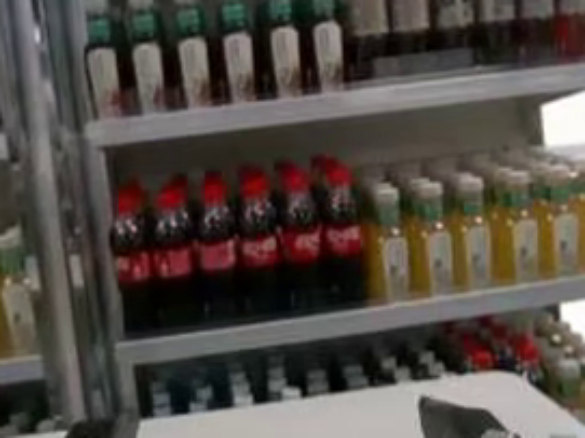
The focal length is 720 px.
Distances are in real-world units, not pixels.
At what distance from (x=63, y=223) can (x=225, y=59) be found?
14.60 inches

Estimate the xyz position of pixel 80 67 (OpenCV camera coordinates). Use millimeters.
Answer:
(-334, -236, 1130)

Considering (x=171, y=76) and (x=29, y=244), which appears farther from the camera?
(x=171, y=76)

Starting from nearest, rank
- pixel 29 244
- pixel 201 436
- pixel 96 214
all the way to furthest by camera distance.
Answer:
pixel 201 436, pixel 29 244, pixel 96 214

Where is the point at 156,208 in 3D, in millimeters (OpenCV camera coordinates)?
(-221, -17, 1159)

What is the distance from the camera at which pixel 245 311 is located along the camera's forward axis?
3.875ft

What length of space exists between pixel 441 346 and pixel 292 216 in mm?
409

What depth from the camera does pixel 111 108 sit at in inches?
45.14

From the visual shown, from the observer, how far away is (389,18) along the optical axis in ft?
3.932

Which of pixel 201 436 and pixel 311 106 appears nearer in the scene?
pixel 201 436

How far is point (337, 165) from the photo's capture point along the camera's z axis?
130.4 cm

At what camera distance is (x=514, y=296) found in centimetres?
117.9

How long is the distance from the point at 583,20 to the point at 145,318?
2.865ft

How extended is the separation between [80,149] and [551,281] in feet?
2.594

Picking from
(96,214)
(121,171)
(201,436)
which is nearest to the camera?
(201,436)

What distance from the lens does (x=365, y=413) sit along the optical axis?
0.602 metres

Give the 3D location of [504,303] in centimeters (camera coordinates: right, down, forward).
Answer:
(34.6, 13.9, 118.0)

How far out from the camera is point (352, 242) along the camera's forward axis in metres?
1.174

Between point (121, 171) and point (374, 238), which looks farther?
point (121, 171)

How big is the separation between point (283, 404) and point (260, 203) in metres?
0.566

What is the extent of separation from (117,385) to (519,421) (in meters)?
0.759

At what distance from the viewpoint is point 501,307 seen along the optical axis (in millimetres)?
1182

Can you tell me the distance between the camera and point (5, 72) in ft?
3.250
